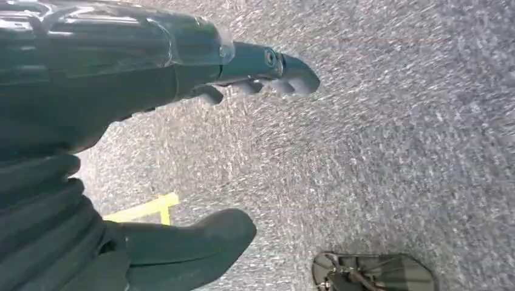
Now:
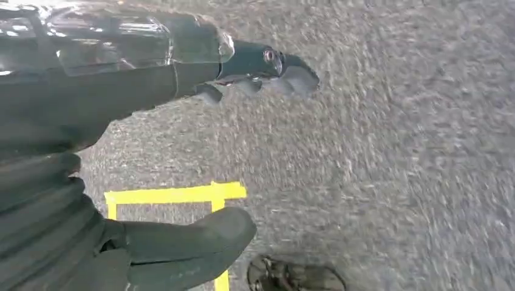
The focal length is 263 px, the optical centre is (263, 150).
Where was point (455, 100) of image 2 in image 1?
out of view
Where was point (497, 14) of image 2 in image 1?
out of view
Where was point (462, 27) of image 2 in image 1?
out of view
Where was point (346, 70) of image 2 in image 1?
[375, 40]
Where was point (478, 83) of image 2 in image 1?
out of view
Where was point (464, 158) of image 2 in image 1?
out of view
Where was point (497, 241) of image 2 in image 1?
out of view
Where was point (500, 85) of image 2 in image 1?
out of view
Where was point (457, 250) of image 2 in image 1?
out of view
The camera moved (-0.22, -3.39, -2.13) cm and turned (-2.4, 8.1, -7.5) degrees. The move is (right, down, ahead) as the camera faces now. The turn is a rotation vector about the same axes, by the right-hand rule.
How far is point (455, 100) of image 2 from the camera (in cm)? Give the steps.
In image 1: out of view, so can't triangulate
Depth by eye ≈ 38.3 cm
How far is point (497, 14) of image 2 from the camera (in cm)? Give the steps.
In image 1: out of view, so can't triangulate
Depth by eye ≈ 36.0 cm
